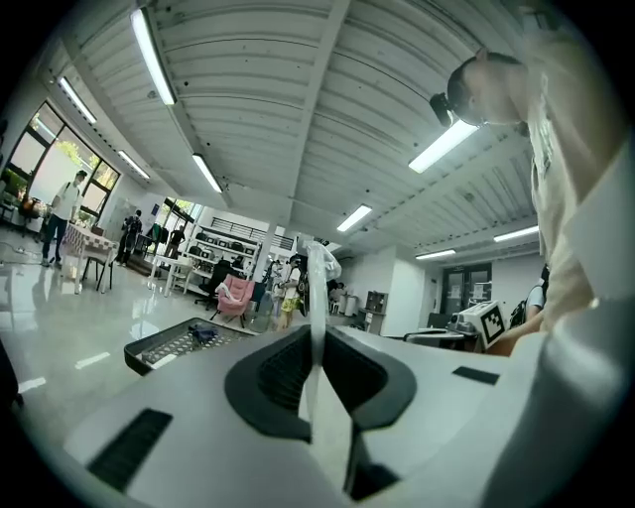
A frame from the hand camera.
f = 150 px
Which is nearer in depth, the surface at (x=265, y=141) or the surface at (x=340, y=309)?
The surface at (x=265, y=141).

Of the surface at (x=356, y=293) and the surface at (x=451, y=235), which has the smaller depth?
The surface at (x=451, y=235).

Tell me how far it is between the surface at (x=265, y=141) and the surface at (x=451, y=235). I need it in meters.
~4.47 metres.

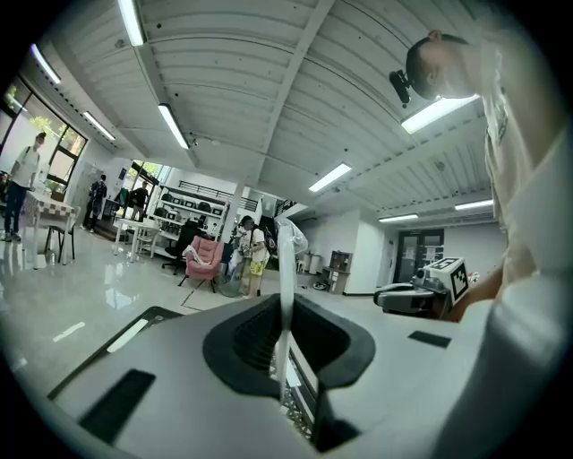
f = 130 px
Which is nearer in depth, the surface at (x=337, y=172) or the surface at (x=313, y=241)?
The surface at (x=337, y=172).

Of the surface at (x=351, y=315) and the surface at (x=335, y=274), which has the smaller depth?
The surface at (x=351, y=315).

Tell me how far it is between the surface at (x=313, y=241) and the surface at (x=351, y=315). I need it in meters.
~3.88 metres.

